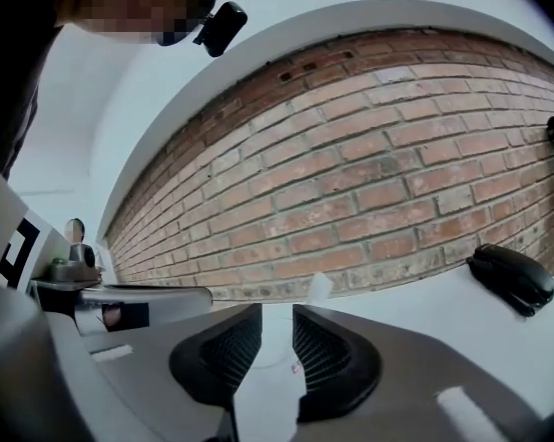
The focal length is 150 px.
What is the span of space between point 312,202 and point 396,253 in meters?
0.222

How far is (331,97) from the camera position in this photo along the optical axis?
0.303 m

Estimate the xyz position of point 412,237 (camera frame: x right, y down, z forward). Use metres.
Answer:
(0.292, 0.034, 0.261)

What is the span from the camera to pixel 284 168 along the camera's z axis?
36.2 cm

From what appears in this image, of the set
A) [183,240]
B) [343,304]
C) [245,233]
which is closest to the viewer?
[343,304]

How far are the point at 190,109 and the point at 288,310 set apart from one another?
26.91 inches

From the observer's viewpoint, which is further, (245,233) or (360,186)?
(245,233)

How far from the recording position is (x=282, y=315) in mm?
337

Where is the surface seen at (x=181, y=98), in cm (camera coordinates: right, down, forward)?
(-28.9, -37.5, 34.4)

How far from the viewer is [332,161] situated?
319mm

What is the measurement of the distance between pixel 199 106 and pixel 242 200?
1.209 ft

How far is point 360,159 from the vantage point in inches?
11.62

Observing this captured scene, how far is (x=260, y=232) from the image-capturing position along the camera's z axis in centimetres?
39.7

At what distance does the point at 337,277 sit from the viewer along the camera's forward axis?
329 millimetres

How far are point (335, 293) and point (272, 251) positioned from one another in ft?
0.617

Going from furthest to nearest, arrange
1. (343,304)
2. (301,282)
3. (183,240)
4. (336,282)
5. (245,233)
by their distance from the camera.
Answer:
(183,240) > (245,233) > (301,282) > (336,282) > (343,304)

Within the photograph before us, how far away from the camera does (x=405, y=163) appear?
257 mm

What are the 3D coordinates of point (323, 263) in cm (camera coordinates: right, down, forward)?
(10.8, 10.0, 34.0)

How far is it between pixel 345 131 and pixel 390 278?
35.0 centimetres

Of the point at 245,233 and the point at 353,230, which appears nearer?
the point at 353,230

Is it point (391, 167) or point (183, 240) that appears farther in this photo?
point (183, 240)

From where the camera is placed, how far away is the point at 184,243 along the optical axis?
0.528 metres

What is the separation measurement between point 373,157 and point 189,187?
1.847ft
